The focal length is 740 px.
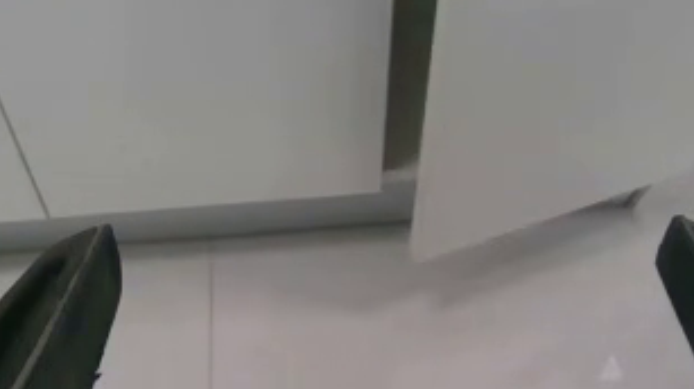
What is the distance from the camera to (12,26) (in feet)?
2.14

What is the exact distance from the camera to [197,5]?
2.162ft

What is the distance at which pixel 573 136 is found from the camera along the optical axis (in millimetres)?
778

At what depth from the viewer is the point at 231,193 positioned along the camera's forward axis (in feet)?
2.67

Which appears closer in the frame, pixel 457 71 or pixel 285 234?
pixel 457 71

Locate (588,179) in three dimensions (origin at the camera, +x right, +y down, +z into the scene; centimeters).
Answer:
(27.0, -1.5, 83.3)

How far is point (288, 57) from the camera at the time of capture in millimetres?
707

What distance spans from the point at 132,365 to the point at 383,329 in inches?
11.17

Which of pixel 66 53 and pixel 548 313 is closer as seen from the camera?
pixel 66 53

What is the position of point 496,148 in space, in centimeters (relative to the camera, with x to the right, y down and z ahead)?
(14.7, -4.5, 74.5)

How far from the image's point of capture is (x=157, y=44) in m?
0.68

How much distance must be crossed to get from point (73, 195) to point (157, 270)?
0.476 feet

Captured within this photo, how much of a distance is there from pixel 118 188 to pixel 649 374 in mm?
616

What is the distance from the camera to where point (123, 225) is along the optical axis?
0.88m

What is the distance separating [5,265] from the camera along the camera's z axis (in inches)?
35.06

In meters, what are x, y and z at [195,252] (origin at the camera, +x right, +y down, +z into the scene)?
(-0.189, 0.073, 0.908)

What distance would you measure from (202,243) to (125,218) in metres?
0.10

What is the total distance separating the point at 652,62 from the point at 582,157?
11.8 centimetres

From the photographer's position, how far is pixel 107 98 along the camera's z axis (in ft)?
2.34

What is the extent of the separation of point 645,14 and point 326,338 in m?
0.46
